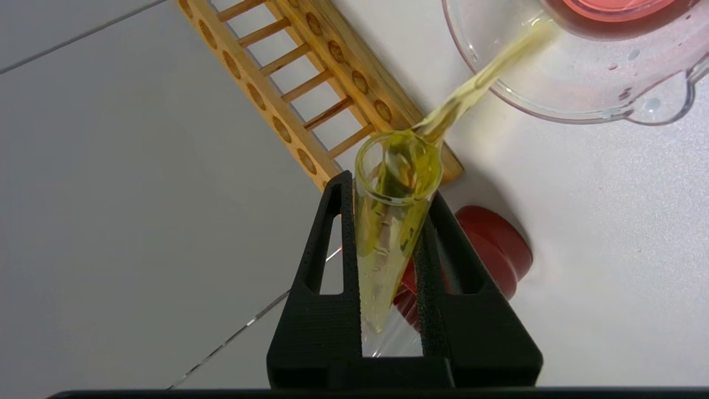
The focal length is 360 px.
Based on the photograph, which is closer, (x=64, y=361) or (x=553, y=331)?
(x=553, y=331)

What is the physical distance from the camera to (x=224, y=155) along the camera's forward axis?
0.435 m

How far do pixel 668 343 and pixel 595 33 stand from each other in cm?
19.3

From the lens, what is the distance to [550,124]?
183 mm

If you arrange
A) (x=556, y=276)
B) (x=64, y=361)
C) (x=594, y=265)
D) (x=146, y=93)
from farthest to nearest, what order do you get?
(x=146, y=93), (x=64, y=361), (x=556, y=276), (x=594, y=265)

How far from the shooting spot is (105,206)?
15.49 inches

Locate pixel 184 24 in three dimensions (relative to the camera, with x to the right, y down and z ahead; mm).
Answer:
(-214, -221, 456)

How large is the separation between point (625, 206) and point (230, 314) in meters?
0.376

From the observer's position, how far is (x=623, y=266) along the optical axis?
202mm

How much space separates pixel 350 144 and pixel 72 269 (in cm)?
32.8

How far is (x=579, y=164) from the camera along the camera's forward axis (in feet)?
0.606

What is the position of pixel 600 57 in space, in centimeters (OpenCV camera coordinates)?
(9.9, -5.5, 14.1)

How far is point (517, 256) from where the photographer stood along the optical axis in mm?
252

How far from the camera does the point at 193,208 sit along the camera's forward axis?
414 mm

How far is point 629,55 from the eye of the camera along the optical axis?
0.128 metres

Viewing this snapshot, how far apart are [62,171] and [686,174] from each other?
1.703ft

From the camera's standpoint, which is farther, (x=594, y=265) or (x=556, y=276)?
(x=556, y=276)
